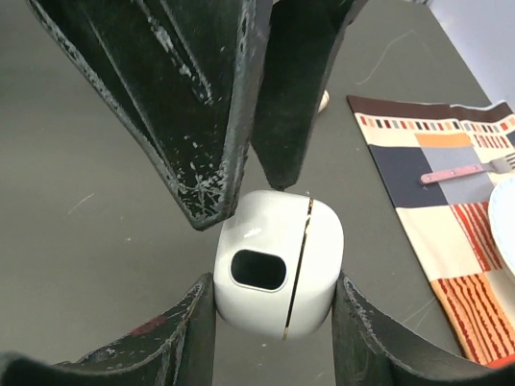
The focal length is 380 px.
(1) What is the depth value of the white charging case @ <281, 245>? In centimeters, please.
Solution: 12.6cm from the camera.
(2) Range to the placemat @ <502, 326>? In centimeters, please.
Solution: Approximately 40.3cm.
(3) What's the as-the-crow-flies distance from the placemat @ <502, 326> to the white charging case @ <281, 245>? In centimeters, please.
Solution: Roughly 37.6cm in a straight line.
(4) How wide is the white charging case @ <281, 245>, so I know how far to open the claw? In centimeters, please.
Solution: Just about 4.2cm.
